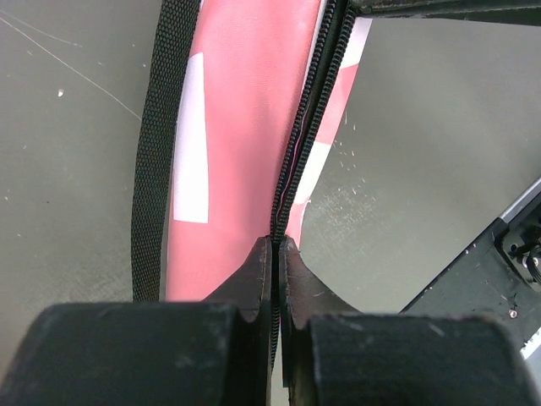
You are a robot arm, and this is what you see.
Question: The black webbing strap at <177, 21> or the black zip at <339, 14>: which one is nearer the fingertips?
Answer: black zip

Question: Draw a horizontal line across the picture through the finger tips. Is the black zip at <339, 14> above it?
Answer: yes

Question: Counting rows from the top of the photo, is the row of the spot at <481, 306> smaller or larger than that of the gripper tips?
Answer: larger

